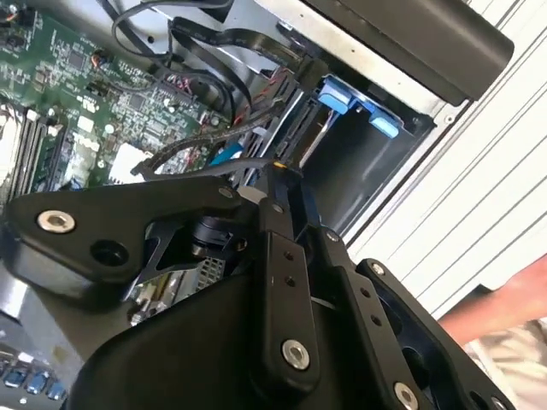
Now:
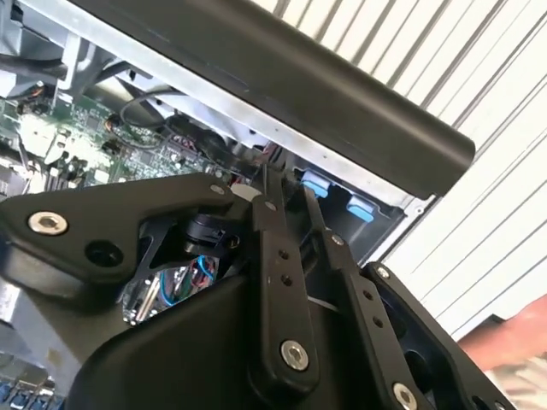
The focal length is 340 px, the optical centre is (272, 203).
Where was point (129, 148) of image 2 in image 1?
[117, 90]
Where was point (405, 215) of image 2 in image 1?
[434, 125]
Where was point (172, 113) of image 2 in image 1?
[165, 51]
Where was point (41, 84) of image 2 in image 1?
[14, 8]
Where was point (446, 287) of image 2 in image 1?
[444, 248]
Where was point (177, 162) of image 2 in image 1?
[170, 107]
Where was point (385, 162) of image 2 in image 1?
[419, 59]
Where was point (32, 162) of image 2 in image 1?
[5, 106]
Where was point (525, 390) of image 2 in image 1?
[511, 359]
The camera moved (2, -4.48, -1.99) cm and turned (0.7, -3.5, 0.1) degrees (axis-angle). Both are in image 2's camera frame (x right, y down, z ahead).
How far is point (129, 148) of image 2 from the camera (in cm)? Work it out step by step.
In image 1: (117, 90)
Lens distortion: small
Corrected for the turn = (117, 90) rotated by (-0.7, 3.5, -0.1) degrees = (142, 98)
Parallax in y = 98 − 148 = -50 px
Pixels from centre = 98 − 203 = -105 px
Depth = (focal length × move down − pixels from centre × move ahead) / parallax = (340 × (-4.48) − (-105) × (-1.99)) / (-50) = (-1523.2 − 208.95) / (-50) = -1732.15 / (-50) = 34.6 cm
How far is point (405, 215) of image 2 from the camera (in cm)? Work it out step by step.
In image 1: (434, 125)
Lens distortion: small
Corrected for the turn = (434, 125) rotated by (-0.7, 3.5, -0.1) degrees = (460, 127)
Parallax in y = 127 − 215 = -88 px
Pixels from centre = 127 − 203 = -76 px
Depth = (focal length × move down − pixels from centre × move ahead) / parallax = (340 × (-4.48) − (-76) × (-1.99)) / (-88) = (-1523.2 − 151.24) / (-88) = -1674.44 / (-88) = 19.0 cm
